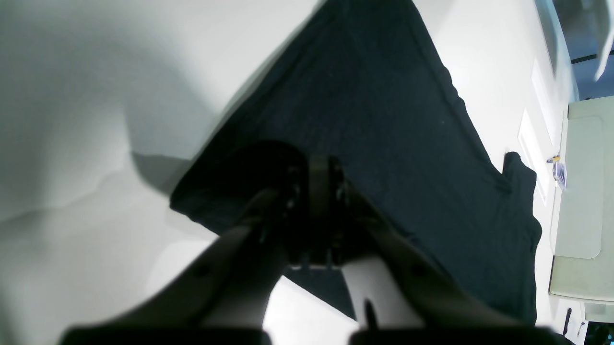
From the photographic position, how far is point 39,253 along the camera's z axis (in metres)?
0.118

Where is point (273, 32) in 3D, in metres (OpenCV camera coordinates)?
(-0.028, -0.102, 0.186)

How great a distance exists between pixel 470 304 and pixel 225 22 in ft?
0.618

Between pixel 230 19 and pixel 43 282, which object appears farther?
pixel 230 19

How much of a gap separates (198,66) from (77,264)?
0.403 ft

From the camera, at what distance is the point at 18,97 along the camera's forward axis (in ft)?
0.367

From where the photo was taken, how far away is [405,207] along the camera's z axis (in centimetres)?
27.8

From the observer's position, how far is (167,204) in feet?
0.487

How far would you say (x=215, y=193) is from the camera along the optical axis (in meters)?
0.157

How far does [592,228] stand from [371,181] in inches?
29.35

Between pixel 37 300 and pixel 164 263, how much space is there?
0.053 m

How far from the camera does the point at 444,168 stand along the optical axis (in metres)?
0.324

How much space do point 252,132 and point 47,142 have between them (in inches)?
3.98

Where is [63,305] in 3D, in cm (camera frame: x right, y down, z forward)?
(-12.0, 6.3, 12.3)

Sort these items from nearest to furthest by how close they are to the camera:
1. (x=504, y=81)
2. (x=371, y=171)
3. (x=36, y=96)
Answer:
(x=36, y=96), (x=371, y=171), (x=504, y=81)

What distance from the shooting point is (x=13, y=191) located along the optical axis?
0.112 metres

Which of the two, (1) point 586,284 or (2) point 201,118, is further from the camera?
(1) point 586,284

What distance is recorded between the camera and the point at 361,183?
0.779 ft

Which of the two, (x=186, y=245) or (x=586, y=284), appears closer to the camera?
(x=186, y=245)

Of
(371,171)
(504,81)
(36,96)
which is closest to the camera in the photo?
(36,96)

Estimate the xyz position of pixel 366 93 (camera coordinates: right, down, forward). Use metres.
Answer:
(0.051, -0.077, 0.246)

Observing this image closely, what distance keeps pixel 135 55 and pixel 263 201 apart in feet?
0.379

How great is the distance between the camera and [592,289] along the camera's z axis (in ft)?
1.840
